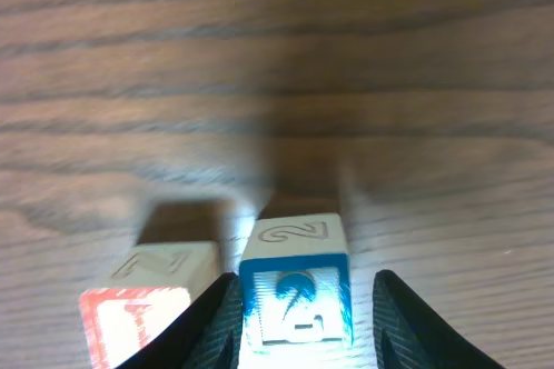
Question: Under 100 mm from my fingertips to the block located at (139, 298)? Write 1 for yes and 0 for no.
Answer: 1

